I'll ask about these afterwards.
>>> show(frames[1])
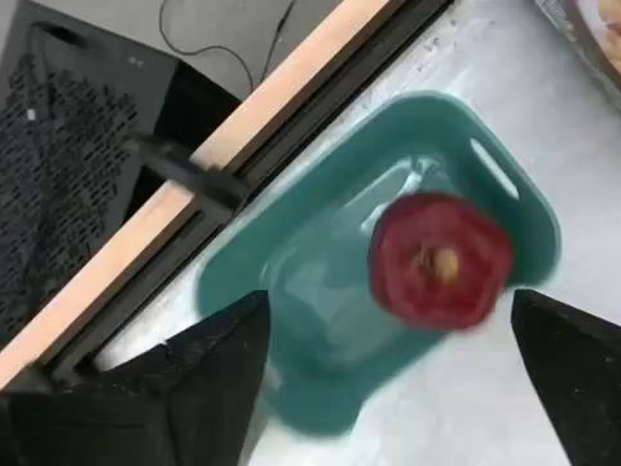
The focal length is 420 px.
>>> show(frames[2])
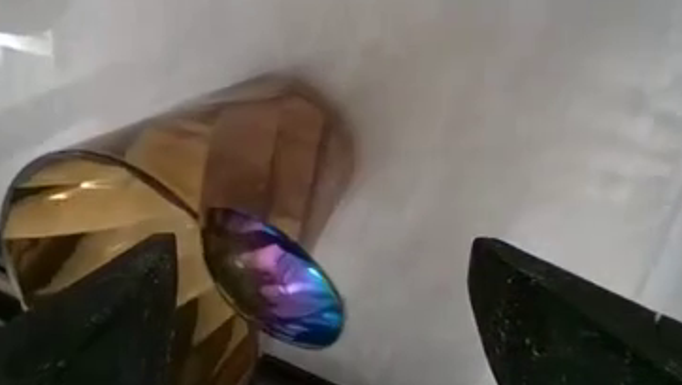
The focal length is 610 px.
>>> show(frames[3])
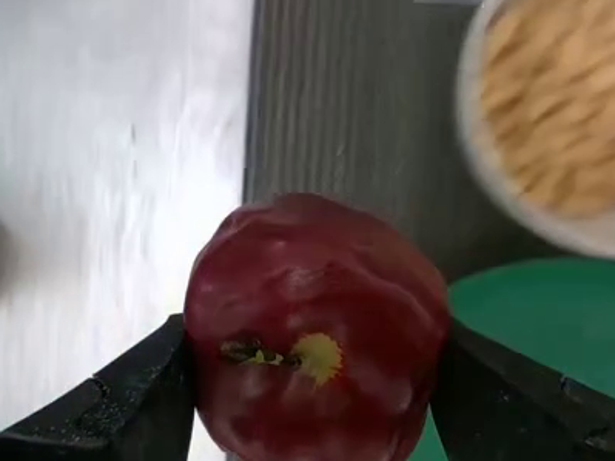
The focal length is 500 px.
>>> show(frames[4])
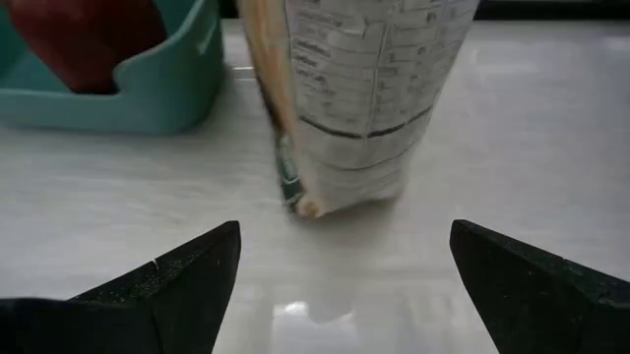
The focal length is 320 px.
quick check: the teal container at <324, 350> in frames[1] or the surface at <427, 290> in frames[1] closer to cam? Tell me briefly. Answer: Closer: the surface at <427, 290> in frames[1]
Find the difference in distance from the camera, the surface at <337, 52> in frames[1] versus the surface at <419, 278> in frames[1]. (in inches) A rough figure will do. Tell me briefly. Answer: Roughly 3 inches.
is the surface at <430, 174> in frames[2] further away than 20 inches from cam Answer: no
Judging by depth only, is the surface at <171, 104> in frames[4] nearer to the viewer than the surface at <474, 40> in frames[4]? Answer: yes
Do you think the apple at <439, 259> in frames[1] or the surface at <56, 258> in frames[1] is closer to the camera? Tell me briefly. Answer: I'd say the apple at <439, 259> in frames[1].
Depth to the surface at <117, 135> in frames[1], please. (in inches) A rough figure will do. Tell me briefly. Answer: Around 21 inches.
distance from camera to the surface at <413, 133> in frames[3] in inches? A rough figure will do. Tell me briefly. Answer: Maybe 12 inches.
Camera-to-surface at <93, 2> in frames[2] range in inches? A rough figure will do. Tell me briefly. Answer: Around 11 inches.
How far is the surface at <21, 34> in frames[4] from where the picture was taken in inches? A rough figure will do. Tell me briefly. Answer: That's 5 inches.
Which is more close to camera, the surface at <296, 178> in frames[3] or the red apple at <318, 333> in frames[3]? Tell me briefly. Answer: The red apple at <318, 333> in frames[3] is in front.
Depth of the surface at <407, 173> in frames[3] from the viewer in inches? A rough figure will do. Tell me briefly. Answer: It's 12 inches away.
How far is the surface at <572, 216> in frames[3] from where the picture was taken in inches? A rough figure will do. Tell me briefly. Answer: It's about 11 inches away.
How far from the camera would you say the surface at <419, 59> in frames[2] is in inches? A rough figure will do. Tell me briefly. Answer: About 9 inches.
